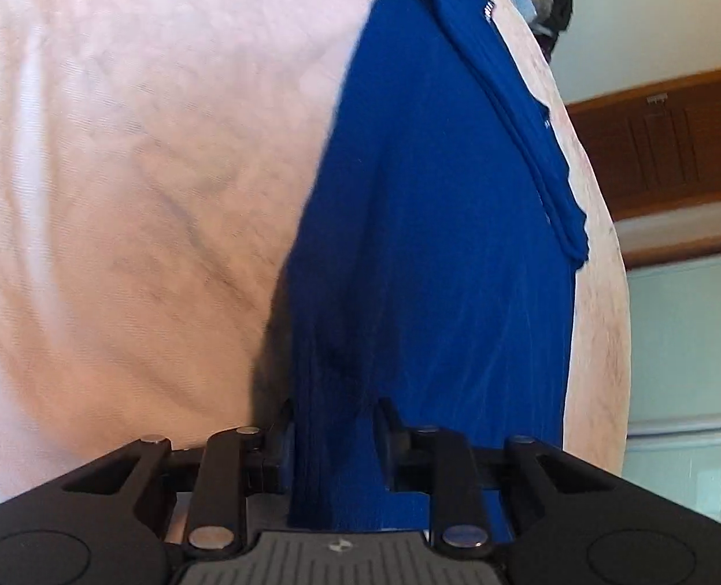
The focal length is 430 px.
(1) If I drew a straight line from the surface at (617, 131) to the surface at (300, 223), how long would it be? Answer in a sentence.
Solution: Taking depth into account, the surface at (617, 131) and the surface at (300, 223) are 2628 mm apart.
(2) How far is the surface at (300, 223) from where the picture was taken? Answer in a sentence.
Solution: The distance between the lens and the surface at (300, 223) is 166 mm.
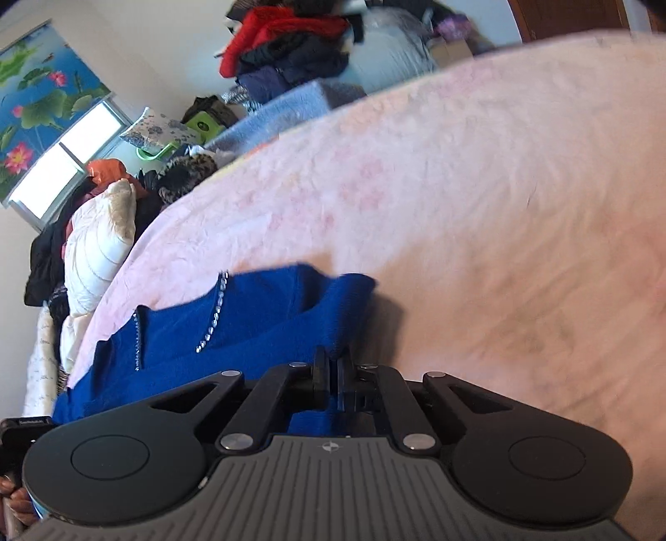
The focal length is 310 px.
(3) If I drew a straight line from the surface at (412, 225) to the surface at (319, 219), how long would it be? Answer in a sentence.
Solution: Taking depth into account, the surface at (412, 225) and the surface at (319, 219) are 90 mm apart.
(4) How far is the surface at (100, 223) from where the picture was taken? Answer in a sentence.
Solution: The distance between the lens and the surface at (100, 223) is 538 mm.
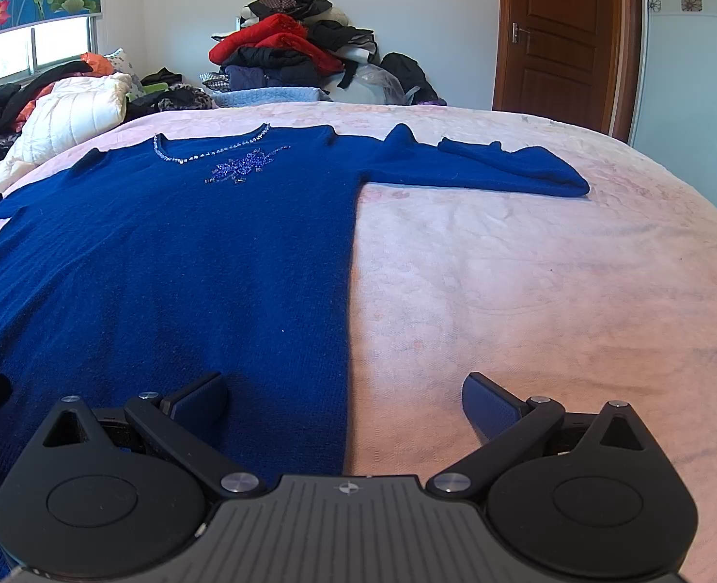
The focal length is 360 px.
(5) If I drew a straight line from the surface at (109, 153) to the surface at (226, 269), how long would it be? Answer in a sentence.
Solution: Taking depth into account, the surface at (109, 153) and the surface at (226, 269) are 439 mm apart.
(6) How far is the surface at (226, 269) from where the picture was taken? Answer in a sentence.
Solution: The distance between the lens and the surface at (226, 269) is 186 mm.
